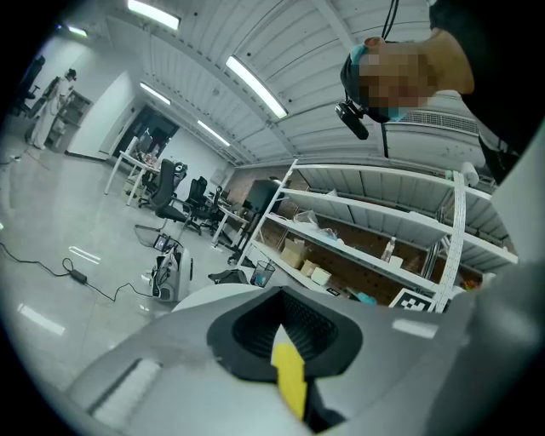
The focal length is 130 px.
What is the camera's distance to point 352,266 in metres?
1.354

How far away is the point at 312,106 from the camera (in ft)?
5.164

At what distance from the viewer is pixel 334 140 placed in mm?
2017

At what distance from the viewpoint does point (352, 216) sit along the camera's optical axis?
1.347m

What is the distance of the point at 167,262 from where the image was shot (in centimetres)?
66.4

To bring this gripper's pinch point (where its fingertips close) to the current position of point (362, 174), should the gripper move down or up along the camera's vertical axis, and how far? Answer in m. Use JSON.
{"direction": "up", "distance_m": 0.552}

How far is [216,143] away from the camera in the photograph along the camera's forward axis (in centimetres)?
391.5

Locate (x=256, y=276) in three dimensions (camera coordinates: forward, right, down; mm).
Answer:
(1347, -210, 607)

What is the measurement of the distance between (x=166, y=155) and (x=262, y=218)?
451.7cm

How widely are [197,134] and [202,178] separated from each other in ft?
8.841

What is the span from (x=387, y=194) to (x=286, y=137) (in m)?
2.311

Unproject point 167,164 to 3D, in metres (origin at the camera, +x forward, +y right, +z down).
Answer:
(1.072, -1.159, -0.606)

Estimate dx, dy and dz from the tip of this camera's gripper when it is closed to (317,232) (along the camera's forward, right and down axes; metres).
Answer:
(1.135, 0.402, 0.054)

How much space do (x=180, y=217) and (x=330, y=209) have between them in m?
1.794

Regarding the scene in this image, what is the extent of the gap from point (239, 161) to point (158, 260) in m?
4.694

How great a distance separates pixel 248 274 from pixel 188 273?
33.83 inches

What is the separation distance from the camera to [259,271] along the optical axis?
1.359 m

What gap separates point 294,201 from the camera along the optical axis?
1.969 metres

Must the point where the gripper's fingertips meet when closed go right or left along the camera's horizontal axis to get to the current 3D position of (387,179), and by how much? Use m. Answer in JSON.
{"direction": "right", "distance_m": 1.079}

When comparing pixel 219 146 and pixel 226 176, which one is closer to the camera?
pixel 219 146

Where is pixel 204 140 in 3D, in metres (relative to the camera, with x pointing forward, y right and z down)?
(3.803, -2.521, -2.861)

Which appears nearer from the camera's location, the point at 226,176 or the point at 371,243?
the point at 371,243

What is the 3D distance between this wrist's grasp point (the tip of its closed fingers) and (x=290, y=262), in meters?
1.222

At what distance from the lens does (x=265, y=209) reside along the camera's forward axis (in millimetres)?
2172

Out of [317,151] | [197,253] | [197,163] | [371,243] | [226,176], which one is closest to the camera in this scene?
[371,243]

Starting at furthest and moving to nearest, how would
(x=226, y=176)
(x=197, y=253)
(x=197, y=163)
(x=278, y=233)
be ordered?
1. (x=226, y=176)
2. (x=197, y=163)
3. (x=278, y=233)
4. (x=197, y=253)

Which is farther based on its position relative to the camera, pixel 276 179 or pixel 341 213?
pixel 276 179
